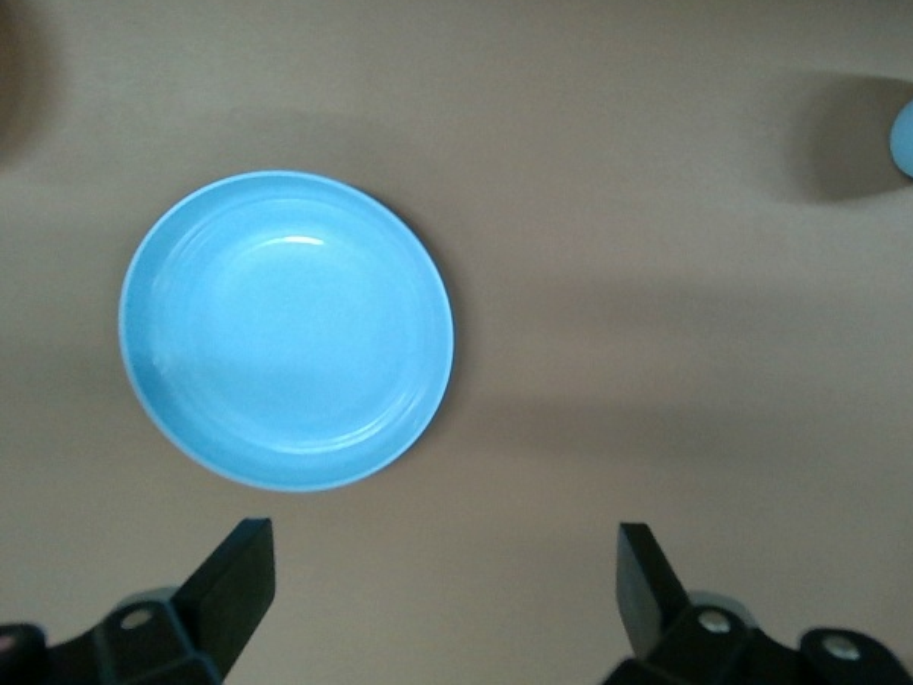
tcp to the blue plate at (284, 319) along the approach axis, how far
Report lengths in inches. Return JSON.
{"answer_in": 8.3}
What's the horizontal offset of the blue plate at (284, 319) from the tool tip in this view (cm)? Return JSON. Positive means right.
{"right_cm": -11.6}
